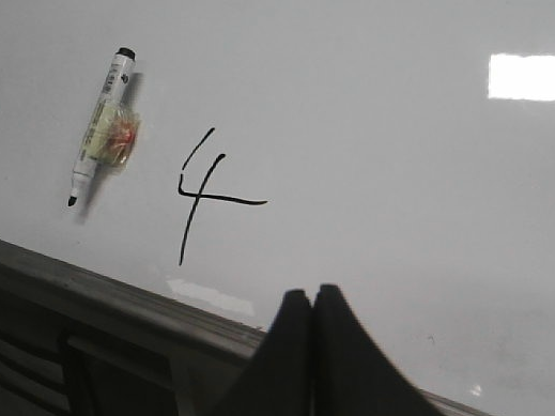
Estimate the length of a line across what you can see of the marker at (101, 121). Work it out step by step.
Actual span ≈ 13.2 cm
Endpoints: (70, 205), (128, 49)
Span in the image = sqrt((128 - 70)^2 + (205 - 49)^2) = 166 px
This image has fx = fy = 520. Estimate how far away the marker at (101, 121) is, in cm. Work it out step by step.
Depth = focal length * actual span / span in the image = 520 * 13.2 / 166 = 41.3 cm
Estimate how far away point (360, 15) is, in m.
0.371
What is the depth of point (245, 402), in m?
0.073
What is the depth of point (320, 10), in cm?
38.7
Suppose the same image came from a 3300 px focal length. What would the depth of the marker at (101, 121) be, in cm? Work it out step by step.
Depth = focal length * actual span / span in the image = 3300 * 13.2 / 166 = 262.4 cm
